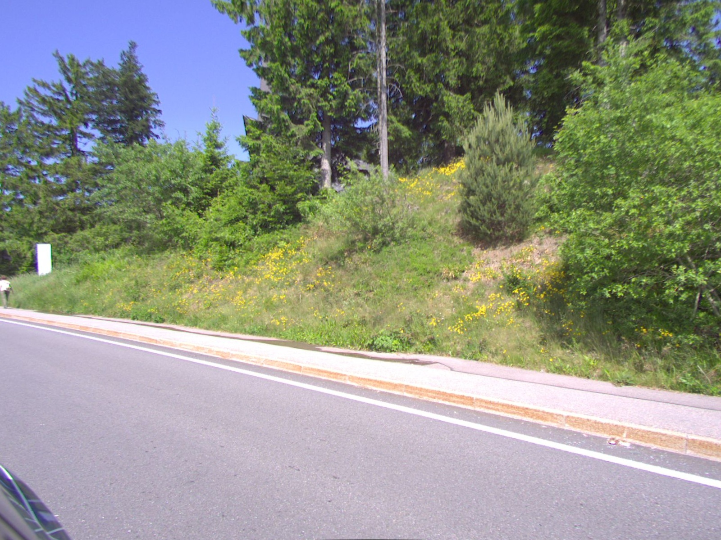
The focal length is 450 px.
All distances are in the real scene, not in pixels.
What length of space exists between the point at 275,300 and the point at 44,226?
127 ft

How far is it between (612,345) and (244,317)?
933 centimetres

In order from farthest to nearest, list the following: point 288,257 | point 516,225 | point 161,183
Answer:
1. point 161,183
2. point 288,257
3. point 516,225

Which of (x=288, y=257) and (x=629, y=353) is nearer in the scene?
(x=629, y=353)

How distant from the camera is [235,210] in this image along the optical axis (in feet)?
61.7

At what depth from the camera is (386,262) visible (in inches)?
505

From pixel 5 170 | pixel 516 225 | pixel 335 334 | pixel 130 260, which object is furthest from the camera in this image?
pixel 5 170

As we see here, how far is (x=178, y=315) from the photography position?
15.0m

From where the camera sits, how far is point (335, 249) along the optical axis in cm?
1432

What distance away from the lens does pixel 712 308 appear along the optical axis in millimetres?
7060

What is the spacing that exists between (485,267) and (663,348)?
186 inches

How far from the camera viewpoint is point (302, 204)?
643 inches

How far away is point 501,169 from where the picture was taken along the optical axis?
11.6 meters

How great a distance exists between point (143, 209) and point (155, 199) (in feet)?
4.76

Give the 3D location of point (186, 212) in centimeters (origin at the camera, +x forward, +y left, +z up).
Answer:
(2092, 798, 260)

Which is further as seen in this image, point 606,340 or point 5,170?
point 5,170

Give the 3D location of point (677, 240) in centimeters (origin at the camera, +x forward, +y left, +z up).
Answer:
(604, -435, 40)

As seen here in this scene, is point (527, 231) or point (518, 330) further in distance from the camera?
point (527, 231)

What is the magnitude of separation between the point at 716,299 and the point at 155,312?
1536cm

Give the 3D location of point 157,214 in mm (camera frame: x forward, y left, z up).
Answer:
(24476, 10838, 2892)

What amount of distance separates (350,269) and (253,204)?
676 centimetres

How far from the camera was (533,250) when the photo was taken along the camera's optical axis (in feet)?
35.8

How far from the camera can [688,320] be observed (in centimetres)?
683
